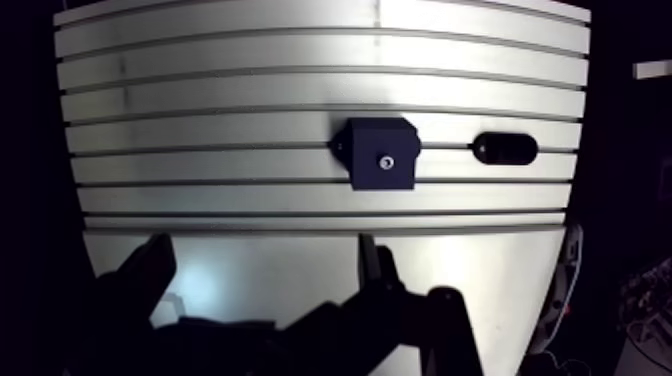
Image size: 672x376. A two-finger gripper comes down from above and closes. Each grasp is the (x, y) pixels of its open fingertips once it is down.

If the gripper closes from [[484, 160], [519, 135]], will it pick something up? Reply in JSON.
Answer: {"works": false, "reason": "slips"}

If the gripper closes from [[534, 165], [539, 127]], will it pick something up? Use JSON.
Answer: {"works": false, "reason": "slips"}

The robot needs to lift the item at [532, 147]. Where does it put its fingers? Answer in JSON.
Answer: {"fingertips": [[505, 167], [507, 128]]}

